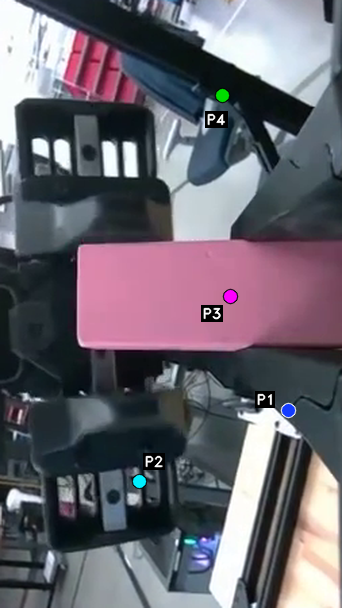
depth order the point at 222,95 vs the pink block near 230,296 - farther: the point at 222,95
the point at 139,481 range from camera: 182 mm
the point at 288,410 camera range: 73 mm
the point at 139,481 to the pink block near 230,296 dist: 119 mm
